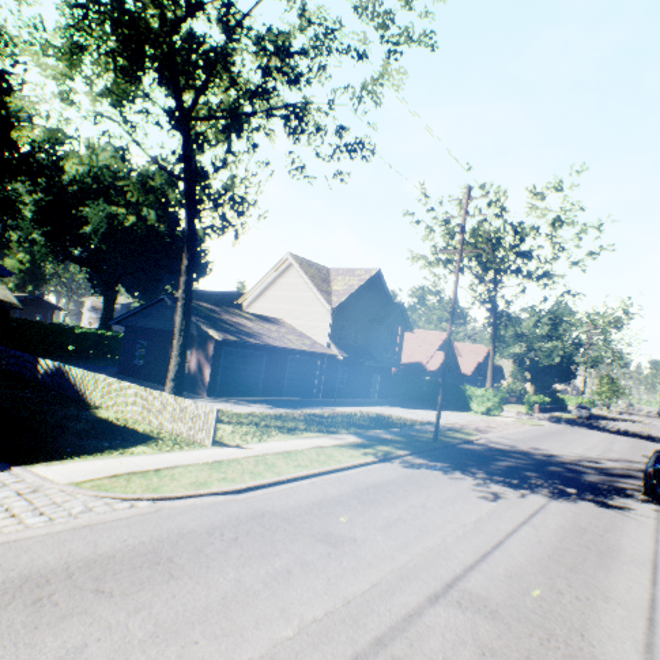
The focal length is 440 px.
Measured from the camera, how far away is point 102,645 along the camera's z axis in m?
4.82

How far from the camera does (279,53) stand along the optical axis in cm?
1287

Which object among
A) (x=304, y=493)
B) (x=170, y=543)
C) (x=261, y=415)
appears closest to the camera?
(x=170, y=543)

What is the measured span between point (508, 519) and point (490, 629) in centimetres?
518

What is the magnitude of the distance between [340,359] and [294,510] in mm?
23816

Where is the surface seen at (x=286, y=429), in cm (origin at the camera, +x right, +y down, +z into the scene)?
(-179, 428, 1874)

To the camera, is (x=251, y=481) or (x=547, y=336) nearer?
(x=251, y=481)

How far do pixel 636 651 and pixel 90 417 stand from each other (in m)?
16.8

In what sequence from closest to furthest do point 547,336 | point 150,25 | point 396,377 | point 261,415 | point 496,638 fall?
point 496,638 < point 150,25 < point 261,415 < point 396,377 < point 547,336

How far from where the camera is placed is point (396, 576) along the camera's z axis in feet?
22.8

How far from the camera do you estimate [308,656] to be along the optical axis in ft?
16.1

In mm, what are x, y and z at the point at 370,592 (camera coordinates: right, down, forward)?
(627, 3930, 6385)

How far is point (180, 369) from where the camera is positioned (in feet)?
59.3

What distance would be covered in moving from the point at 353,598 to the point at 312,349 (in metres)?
24.8

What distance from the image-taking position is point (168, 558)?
22.3ft

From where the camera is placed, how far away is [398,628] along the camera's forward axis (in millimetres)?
5580

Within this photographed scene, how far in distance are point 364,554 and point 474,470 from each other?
29.7 ft

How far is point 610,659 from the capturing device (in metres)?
5.34

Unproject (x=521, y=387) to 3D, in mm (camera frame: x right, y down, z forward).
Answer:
(29700, 8900, 64628)

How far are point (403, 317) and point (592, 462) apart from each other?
21.8m

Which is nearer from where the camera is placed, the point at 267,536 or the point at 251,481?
the point at 267,536

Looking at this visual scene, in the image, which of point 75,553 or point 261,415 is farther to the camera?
point 261,415

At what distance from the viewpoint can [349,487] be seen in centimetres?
1152
